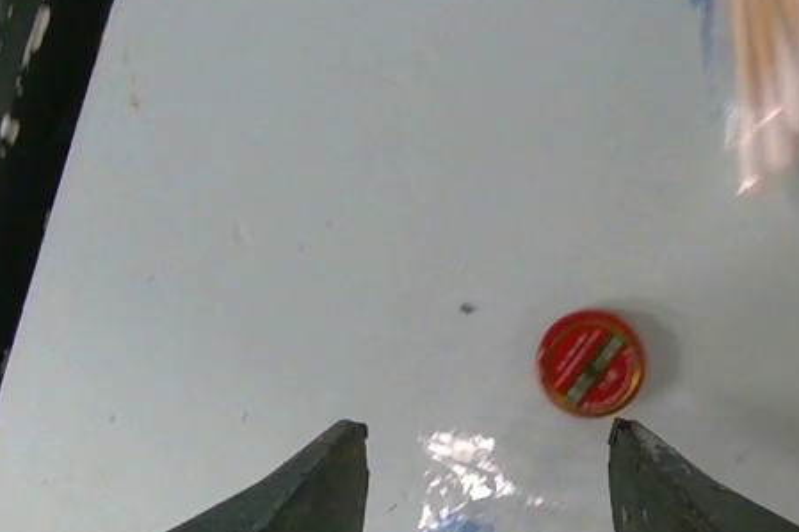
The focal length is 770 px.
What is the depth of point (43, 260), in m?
0.200
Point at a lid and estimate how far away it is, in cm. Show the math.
Location: (589, 358)
Endpoints: (590, 310), (590, 417)
Apparent size = 417 − 310 = 107 px
Actual size ≈ 2.5 cm
Depth = focal length × actual size / apparent size = 770 × 2.5 / 107 = 18.0 cm
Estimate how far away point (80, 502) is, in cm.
20.7
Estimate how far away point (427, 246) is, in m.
0.189
